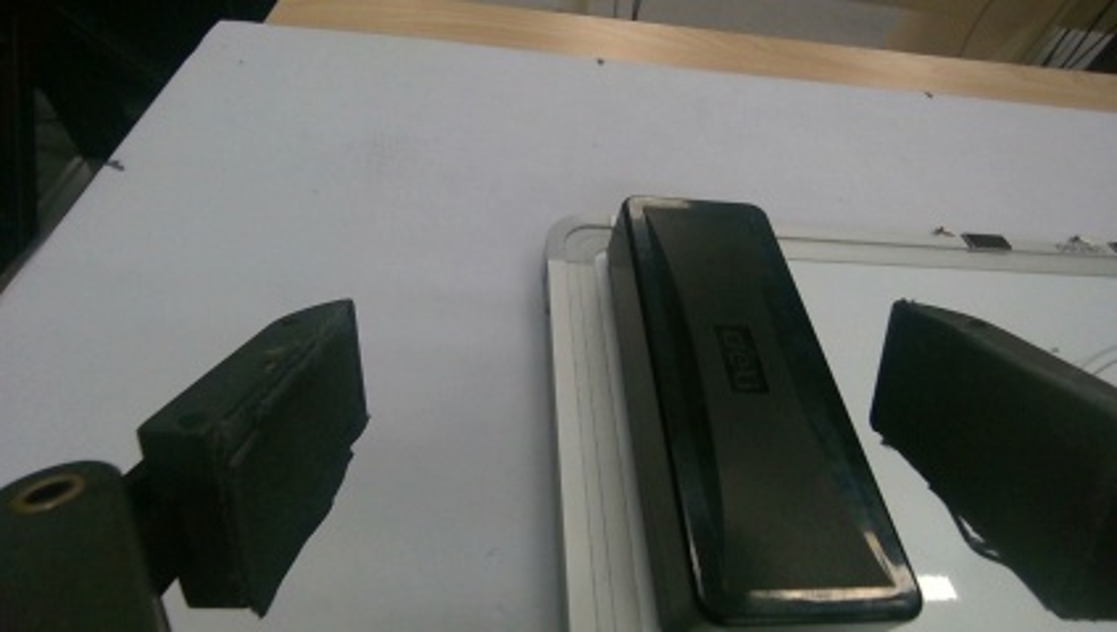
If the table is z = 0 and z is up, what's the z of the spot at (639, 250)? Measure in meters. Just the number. 0.037
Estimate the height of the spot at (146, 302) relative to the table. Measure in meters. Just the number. 0.000
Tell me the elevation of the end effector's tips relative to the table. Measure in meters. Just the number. 0.062
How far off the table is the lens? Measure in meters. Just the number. 0.152
